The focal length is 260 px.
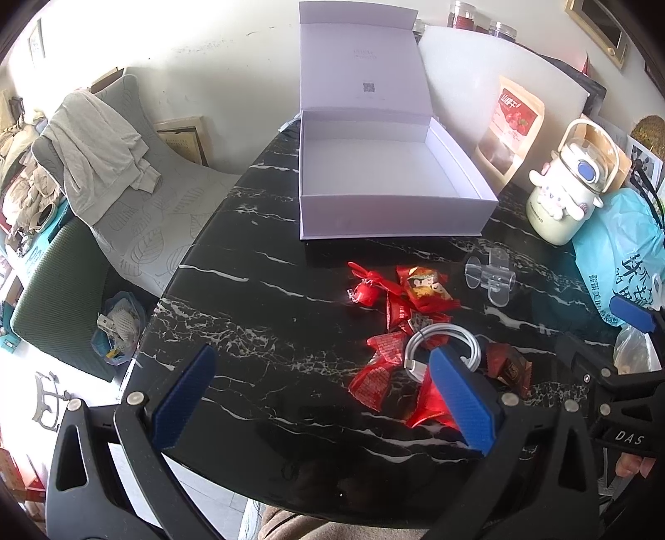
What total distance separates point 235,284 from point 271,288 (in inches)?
1.46

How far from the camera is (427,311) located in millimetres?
218

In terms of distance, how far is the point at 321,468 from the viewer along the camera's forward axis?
0.152 meters

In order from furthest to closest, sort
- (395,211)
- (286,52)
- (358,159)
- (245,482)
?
(286,52) → (358,159) → (395,211) → (245,482)

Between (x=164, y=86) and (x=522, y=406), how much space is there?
107.1 cm

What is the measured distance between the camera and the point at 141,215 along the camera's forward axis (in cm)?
65.0

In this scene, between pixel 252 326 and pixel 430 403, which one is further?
pixel 252 326

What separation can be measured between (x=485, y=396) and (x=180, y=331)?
242 millimetres

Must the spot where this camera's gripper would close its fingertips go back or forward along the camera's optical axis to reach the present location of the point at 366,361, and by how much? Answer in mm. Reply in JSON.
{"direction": "forward", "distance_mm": 72}

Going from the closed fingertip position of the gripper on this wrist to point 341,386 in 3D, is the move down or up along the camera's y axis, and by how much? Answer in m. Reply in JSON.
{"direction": "down", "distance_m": 0.060}

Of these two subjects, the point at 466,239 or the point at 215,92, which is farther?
the point at 215,92

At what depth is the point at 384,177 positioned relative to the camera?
336 millimetres

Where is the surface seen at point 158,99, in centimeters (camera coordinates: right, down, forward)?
(-61.3, -62.2, 63.3)

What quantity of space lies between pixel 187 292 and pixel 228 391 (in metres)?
0.111

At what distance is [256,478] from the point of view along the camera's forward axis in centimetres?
14.4

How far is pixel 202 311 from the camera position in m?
0.224

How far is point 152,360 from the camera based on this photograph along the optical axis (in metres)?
0.193

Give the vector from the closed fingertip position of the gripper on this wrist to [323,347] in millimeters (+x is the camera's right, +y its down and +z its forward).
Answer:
(-1, 31, 79)

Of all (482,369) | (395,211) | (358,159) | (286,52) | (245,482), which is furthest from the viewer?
(286,52)

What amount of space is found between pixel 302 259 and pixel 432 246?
0.481 ft

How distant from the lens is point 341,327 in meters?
0.219

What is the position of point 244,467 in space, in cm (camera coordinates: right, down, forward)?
(-6.3, 15.7, 14.9)

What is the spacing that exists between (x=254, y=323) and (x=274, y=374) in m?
0.050

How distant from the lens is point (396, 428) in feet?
0.556

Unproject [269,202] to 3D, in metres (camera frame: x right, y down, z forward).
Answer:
(-0.070, -0.082, 0.307)

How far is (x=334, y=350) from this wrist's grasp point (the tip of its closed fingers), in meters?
0.085

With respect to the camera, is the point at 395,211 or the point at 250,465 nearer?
the point at 250,465
